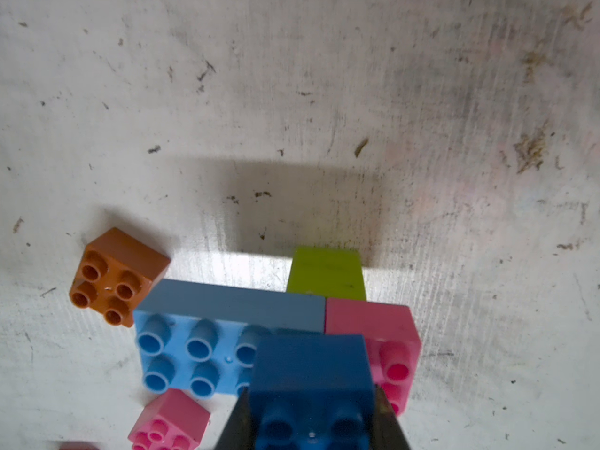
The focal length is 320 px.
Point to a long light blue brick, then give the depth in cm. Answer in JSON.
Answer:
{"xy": [195, 341], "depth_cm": 10.4}

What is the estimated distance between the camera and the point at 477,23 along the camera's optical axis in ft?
0.395

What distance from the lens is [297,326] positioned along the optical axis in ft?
0.327

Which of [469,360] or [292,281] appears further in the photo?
[469,360]

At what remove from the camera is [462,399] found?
0.184 metres

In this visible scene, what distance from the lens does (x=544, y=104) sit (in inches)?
5.03

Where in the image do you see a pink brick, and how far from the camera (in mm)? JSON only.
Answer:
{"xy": [390, 341], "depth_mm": 95}

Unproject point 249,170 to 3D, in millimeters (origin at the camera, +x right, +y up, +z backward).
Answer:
(-22, 23, -146)

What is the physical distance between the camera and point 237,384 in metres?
0.108

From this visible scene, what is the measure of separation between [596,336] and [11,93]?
30.6 cm

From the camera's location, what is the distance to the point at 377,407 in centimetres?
8.4

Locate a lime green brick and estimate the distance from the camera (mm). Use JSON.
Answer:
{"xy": [324, 273], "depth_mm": 136}

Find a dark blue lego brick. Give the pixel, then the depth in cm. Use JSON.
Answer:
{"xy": [312, 375], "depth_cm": 8.1}

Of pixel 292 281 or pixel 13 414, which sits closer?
pixel 292 281

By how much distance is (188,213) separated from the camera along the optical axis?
0.509 feet

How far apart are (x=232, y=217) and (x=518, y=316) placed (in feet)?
0.513

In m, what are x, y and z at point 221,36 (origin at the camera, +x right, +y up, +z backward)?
(-0.031, 0.070, -0.128)

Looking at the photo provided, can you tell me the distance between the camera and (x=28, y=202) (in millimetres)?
159

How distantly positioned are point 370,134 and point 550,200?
8.8 cm

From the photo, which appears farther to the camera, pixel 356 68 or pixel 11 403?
pixel 11 403

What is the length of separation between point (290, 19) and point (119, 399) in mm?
222
